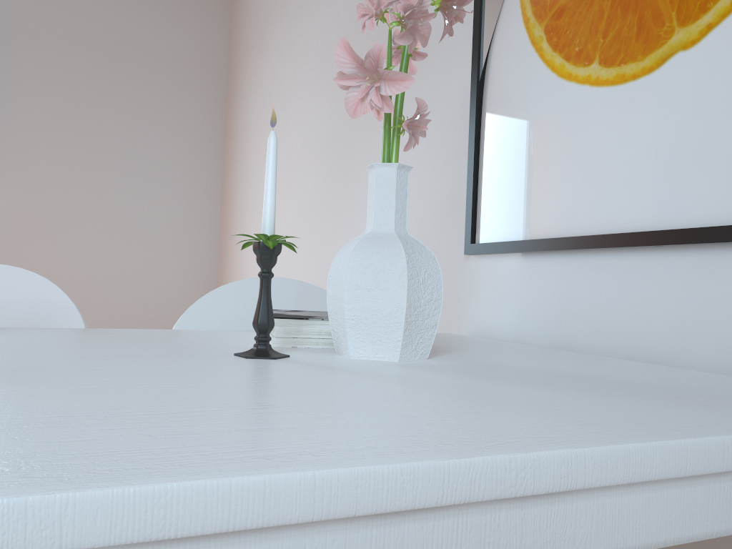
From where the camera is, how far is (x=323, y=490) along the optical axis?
29 cm

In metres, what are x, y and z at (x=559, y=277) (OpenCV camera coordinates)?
(0.36, 0.02, 1.06)

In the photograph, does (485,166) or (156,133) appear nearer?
(485,166)

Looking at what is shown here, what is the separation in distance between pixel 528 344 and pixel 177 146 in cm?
258

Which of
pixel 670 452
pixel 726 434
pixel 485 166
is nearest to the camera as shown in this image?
pixel 670 452

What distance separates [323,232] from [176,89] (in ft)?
5.56

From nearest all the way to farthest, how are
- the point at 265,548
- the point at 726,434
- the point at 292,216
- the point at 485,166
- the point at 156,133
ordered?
the point at 265,548, the point at 726,434, the point at 485,166, the point at 292,216, the point at 156,133

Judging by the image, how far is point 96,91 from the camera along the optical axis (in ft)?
10.2

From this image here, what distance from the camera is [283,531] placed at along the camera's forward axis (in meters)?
0.30

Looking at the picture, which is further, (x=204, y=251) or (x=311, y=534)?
(x=204, y=251)

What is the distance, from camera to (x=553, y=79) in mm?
1086

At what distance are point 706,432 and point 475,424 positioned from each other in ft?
0.51

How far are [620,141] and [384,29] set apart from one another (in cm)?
94

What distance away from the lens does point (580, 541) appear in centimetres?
37

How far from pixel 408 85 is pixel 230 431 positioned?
48 centimetres

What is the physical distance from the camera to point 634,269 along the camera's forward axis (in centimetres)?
93

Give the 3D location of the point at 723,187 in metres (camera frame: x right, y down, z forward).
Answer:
(0.47, -0.10, 0.80)

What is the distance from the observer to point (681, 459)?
0.39m

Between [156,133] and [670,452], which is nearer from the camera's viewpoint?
[670,452]

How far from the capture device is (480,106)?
1.27m

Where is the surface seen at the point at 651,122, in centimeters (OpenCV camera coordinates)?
(43, -21, 90)

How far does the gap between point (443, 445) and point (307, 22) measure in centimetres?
216

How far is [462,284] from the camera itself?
4.32 ft
